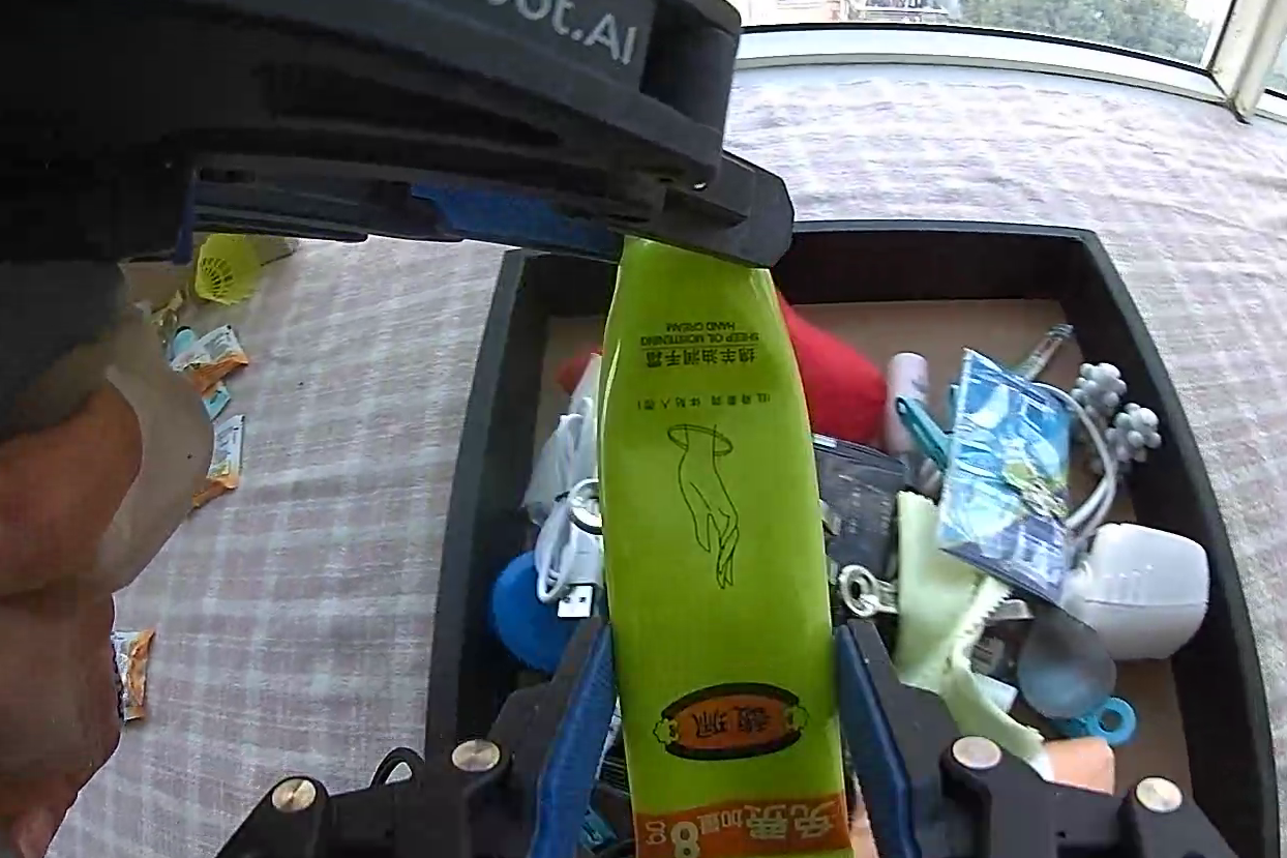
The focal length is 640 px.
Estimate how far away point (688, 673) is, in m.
0.112
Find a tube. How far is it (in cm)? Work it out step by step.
Pixel: (714, 504)
Endpoints: (605, 572), (823, 553)
Size in the image = √((823 − 605)² + (572 − 553)²) = 219 px
Actual size ≈ 4.1 cm
Distance = focal length × actual size / size in the image = 640 × 4.1 / 219 = 12.0 cm
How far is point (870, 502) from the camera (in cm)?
22.6
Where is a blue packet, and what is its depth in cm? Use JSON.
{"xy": [1004, 463], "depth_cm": 23.1}
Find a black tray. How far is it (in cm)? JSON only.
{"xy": [931, 245], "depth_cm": 29.8}
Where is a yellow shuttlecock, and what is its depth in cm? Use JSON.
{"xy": [228, 266], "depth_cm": 37.1}
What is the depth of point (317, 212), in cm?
10.1
